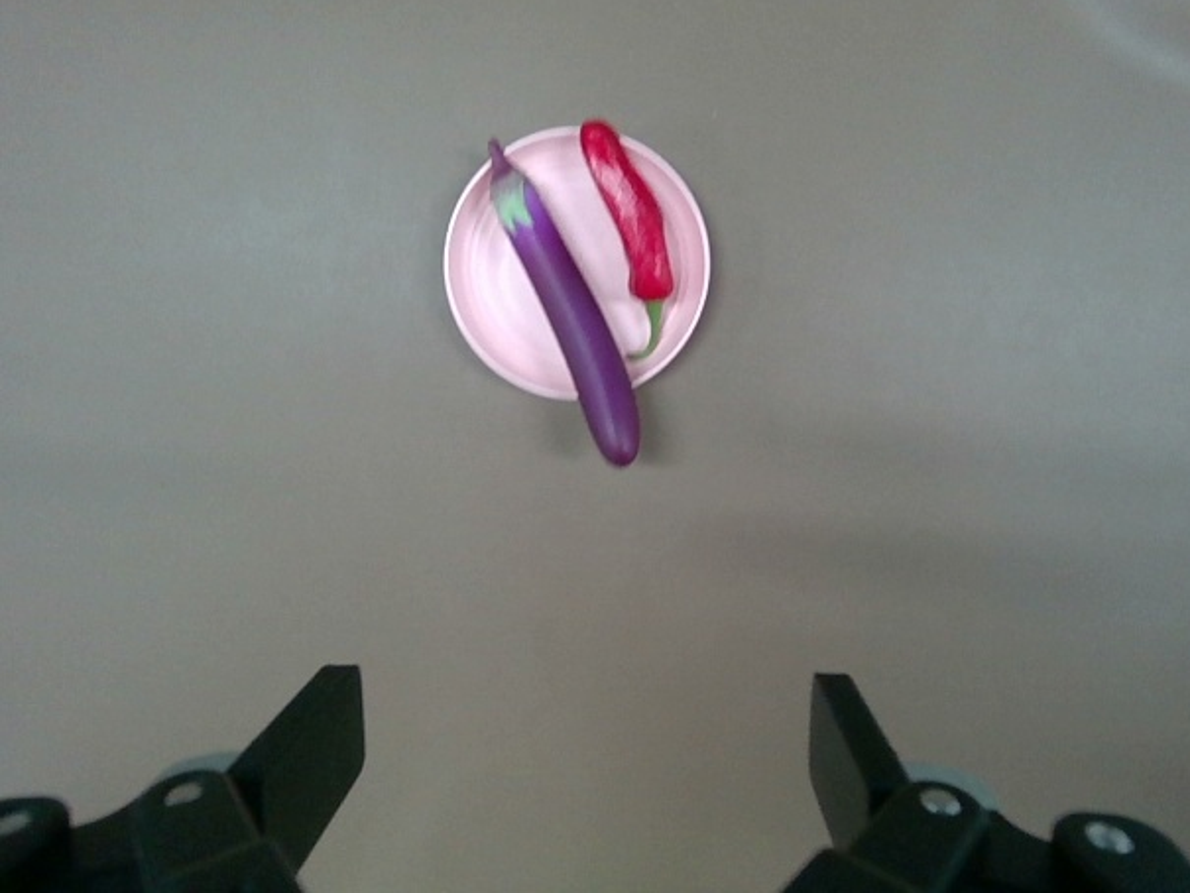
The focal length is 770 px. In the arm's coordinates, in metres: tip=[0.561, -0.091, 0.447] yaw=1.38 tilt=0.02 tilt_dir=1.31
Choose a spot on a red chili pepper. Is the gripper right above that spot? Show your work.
Red chili pepper: pixel (632, 203)
Where the gripper would land: (611, 468)
Error right in the image ≈ 0.019 m
Error up in the image ≈ 0.187 m
Image right, in the arm's axes = (cos(yaw), sin(yaw)) = (cos(1.38), sin(1.38)) = (0.190, 0.982)
Image up, in the arm's axes = (-sin(yaw), cos(yaw)) = (-0.982, 0.190)
Move = error right · image right + error up · image up = 0.019 · (0.190, 0.982) + 0.187 · (-0.982, 0.190) = (-0.180, 0.054) m
Goal = tip + move = (0.561, -0.091) + (-0.180, 0.054) = (0.381, -0.037) m
Length of the move = √((-0.180)² + 0.054²) = 0.188 m
Lined up (within 0.02 m)? 0.188 ≥ 0.02, so no
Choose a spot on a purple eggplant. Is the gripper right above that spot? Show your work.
Purple eggplant: pixel (600, 376)
Where the gripper would land: (611, 468)
Error right in the image ≈ -0.007 m
Error up in the image ≈ 0.066 m
Image right, in the arm's axes = (cos(yaw), sin(yaw)) = (cos(1.38), sin(1.38)) = (0.190, 0.982)
Image up, in the arm's axes = (-sin(yaw), cos(yaw)) = (-0.982, 0.190)
Move = error right · image right + error up · image up = -0.007 · (0.190, 0.982) + 0.066 · (-0.982, 0.190) = (-0.066, 0.006) m
Goal = tip + move = (0.561, -0.091) + (-0.066, 0.006) = (0.495, -0.085) m
Length of the move = √((-0.066)² + 0.006²) = 0.066 m
Lined up (within 0.02 m)? 0.066 ≥ 0.02, so no
